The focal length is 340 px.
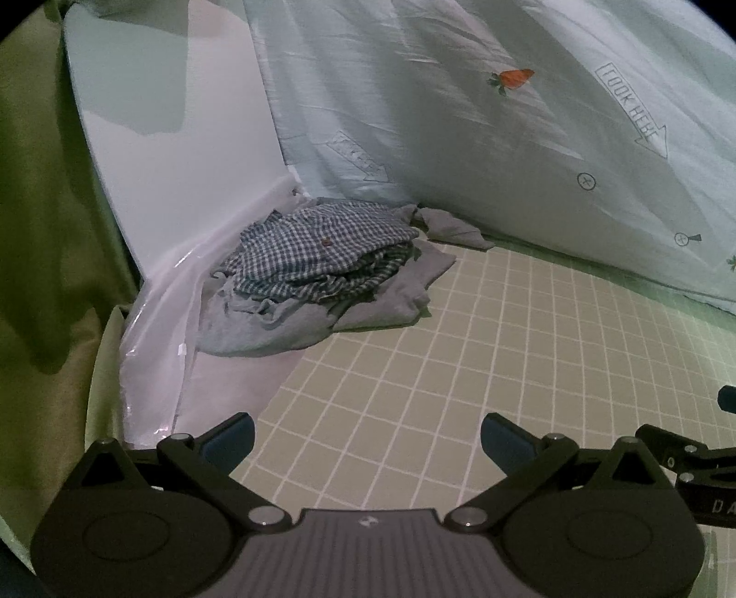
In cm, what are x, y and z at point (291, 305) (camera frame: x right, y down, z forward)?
(-10.1, -3.3, 41.8)

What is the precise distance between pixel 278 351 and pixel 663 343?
55.0 centimetres

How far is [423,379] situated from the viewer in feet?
1.205

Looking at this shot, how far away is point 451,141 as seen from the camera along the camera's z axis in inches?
18.69

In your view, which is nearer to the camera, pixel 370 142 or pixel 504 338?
pixel 504 338

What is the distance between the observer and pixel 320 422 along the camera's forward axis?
0.333 meters

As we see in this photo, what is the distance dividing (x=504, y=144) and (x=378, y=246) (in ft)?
0.836

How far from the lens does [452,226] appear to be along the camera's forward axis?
56.8cm

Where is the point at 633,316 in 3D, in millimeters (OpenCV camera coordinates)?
(409, -26, 424)

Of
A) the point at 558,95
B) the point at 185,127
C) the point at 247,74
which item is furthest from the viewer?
the point at 247,74

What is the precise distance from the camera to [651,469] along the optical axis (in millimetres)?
62

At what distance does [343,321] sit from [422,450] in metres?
0.189

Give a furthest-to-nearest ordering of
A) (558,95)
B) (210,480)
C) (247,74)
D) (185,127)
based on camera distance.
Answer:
(247,74) > (185,127) > (558,95) > (210,480)

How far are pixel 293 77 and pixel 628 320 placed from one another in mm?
713

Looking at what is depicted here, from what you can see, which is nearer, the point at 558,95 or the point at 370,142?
the point at 558,95

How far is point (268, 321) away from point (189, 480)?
35.1 centimetres

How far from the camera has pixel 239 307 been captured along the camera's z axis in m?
0.427

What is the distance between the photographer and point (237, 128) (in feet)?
1.684

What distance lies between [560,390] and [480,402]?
0.326 feet

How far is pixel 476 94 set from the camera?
0.400 m

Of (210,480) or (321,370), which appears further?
(321,370)

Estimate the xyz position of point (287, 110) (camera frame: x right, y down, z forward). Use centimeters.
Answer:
(-16.7, -43.6, 55.5)

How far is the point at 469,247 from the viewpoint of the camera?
572mm
